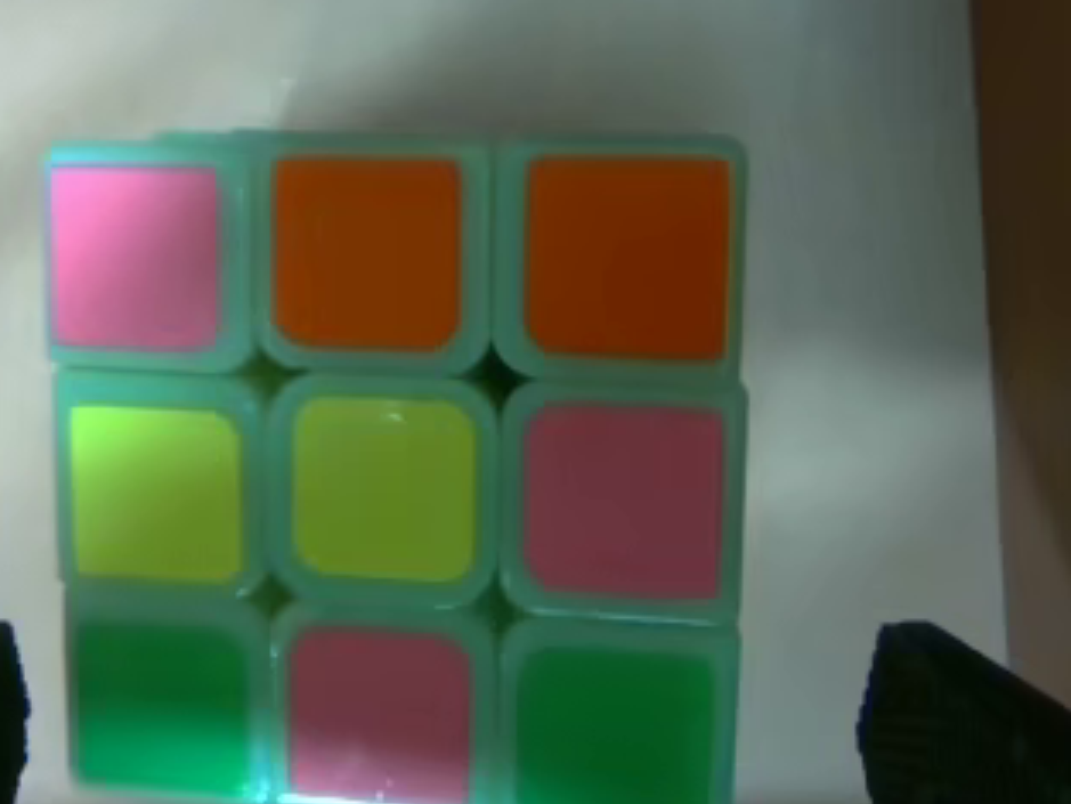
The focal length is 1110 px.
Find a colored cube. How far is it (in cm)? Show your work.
Position in the image: (621, 453)
Opposite edges: (508, 502), (740, 502)
Size in the image = 740 - 508 = 232 px
True size ≈ 1.8 cm
Distance = focal length × true size / size in the image = 1110 × 1.8 / 232 = 8.6 cm
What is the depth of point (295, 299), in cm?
8.9
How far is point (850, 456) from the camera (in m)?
0.138
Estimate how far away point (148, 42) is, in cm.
14.8
